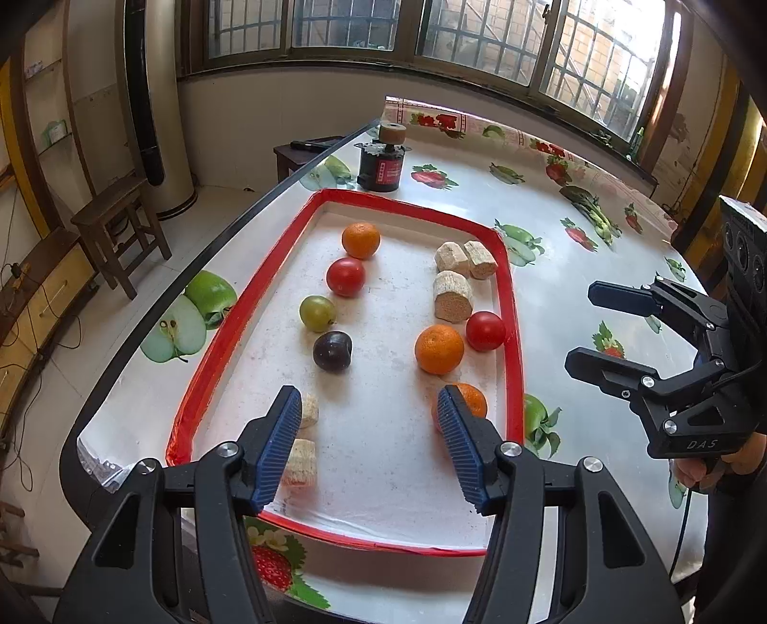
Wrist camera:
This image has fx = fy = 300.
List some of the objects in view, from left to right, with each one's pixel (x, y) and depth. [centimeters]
wooden stool: [289, 159], 104.3 cm
beige corn cob piece: [300, 469], 13.9 cm
beige corn cob piece: [310, 409], 16.2 cm
green grape: [317, 313], 20.8 cm
dark purple plum: [331, 352], 18.8 cm
red tomato: [345, 277], 22.9 cm
orange fruit: [361, 241], 25.9 cm
red-rimmed white tray: [387, 480], 16.0 cm
orange fruit: [439, 349], 19.2 cm
beige corn cob piece: [449, 256], 25.6 cm
beige corn cob piece: [452, 292], 22.2 cm
orange fruit: [474, 398], 16.7 cm
beige corn cob piece: [482, 265], 26.3 cm
red tomato: [485, 330], 21.2 cm

